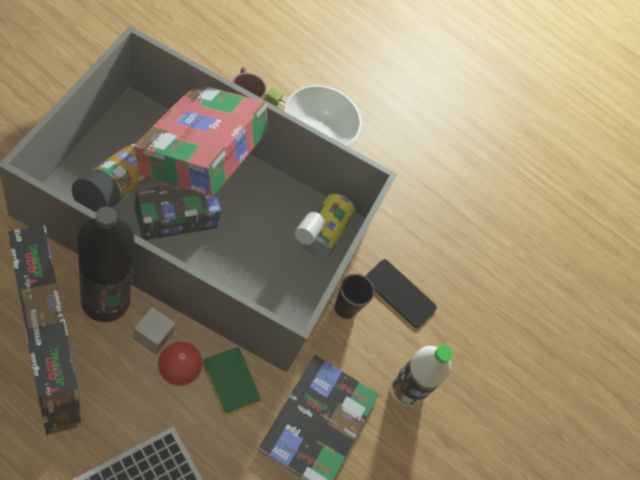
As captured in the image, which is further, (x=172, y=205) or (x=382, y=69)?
(x=382, y=69)

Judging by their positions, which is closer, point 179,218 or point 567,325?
point 179,218

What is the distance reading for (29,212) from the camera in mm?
1449

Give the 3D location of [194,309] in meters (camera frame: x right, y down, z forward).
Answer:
(-0.227, 0.126, 1.450)

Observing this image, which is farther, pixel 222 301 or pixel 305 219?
pixel 305 219

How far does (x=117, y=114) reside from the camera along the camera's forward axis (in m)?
1.663

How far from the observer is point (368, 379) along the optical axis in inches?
59.58

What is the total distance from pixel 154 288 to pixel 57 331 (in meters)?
0.269

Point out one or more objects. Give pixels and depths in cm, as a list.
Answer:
- box [202,139]: 144.5 cm
- bottle [105,266]: 125.4 cm

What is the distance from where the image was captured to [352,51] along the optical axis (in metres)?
1.908

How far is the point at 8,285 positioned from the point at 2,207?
16.3 centimetres

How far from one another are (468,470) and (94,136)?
3.213ft

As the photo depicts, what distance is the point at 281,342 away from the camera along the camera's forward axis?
139.1 centimetres

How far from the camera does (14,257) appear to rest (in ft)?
4.106

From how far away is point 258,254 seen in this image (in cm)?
158.3

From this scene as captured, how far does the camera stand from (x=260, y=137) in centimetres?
154.8

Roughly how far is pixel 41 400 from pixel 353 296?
0.632m

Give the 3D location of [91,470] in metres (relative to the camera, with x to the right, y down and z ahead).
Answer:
(-0.373, 0.376, 1.308)
